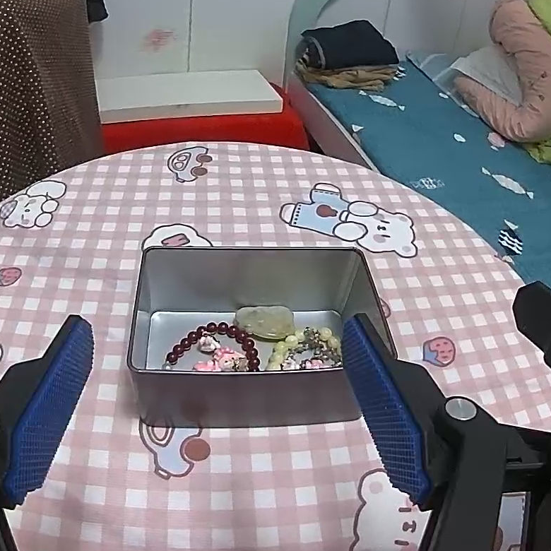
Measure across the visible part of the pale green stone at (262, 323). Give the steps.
Actual size ≈ 4.3 cm
Endpoints: (234, 323), (294, 323)
Size in pixels = 294 − 234 = 60 px
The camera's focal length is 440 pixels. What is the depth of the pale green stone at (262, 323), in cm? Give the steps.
Depth = focal length × actual size / size in pixels = 440 × 4.3 / 60 = 31.5 cm
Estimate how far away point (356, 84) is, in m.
1.42
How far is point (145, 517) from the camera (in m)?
0.20
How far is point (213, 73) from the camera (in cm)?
160.3
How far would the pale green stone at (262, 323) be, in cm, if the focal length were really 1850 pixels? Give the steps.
Depth = focal length × actual size / size in pixels = 1850 × 4.3 / 60 = 132.6 cm
